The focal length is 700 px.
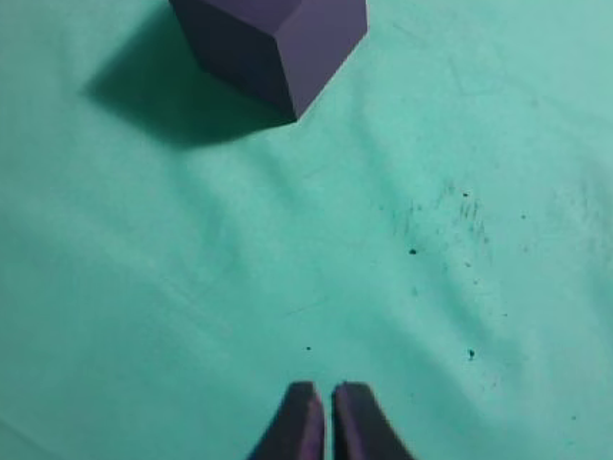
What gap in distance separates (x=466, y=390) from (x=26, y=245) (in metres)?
0.273

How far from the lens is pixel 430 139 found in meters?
0.429

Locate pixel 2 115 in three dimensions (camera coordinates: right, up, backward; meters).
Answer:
(-0.202, 0.077, -0.476)

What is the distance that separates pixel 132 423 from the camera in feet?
1.251

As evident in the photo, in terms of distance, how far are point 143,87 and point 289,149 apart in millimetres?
112

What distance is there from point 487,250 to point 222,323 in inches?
6.14

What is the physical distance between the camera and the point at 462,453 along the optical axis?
35.2 centimetres

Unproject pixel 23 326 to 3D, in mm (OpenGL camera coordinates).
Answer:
(-163, -56, -412)

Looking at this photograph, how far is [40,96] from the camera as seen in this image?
18.84 inches

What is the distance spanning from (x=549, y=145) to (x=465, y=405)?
0.538 ft

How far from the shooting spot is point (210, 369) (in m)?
0.388

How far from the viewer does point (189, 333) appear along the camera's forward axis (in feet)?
1.303

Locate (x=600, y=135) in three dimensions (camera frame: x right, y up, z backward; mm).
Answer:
(175, 56, -413)

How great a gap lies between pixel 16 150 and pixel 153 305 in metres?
0.148

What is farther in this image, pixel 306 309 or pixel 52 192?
pixel 52 192

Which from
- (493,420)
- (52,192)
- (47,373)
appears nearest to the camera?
(493,420)

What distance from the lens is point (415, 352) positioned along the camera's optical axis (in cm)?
37.7

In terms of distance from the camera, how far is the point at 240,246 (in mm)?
415

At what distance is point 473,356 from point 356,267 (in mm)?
81

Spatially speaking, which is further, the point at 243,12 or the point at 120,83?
the point at 120,83

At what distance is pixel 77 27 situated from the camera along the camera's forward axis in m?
0.499

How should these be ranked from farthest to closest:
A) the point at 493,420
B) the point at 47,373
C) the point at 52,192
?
the point at 52,192
the point at 47,373
the point at 493,420

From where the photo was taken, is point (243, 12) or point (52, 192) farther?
point (52, 192)
